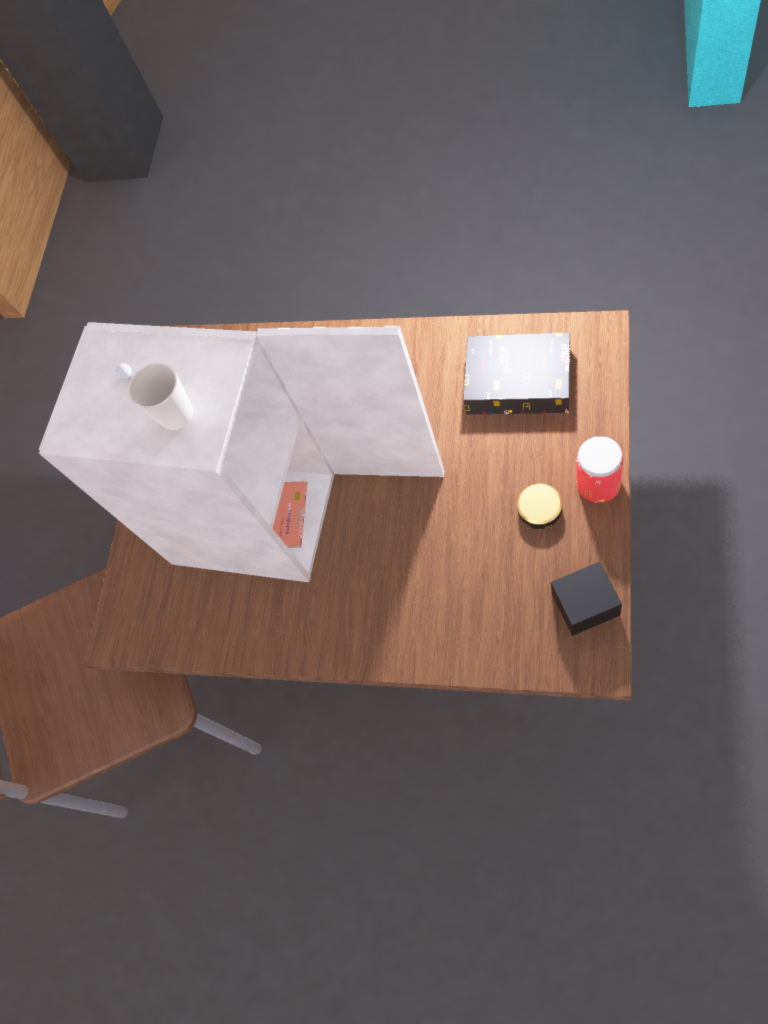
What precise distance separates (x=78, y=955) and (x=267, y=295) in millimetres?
1944

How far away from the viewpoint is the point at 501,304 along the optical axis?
267.6 centimetres

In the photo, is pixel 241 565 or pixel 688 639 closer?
pixel 241 565

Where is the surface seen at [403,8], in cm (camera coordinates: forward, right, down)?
(328.0, 7.2, -185.4)

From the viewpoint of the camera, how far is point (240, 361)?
1390mm

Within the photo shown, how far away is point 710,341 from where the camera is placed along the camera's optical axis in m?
2.489

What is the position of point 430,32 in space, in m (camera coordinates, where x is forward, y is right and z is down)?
(3.201, 0.167, -1.723)

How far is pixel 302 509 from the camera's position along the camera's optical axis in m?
1.814

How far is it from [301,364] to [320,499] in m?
0.419

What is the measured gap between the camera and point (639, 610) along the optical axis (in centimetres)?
223.0

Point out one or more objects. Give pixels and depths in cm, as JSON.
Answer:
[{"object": "cup", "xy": [156, 390], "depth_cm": 135.2}, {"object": "can", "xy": [539, 506], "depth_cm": 170.3}]

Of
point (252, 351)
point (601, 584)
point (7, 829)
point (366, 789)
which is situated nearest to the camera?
point (252, 351)

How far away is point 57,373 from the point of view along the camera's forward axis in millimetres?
2912

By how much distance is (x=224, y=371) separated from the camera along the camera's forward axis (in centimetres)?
138.9

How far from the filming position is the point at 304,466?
72.12 inches

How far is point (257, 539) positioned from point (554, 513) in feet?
1.841

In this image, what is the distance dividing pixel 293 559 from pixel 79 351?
20.76 inches

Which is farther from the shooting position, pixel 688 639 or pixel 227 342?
pixel 688 639
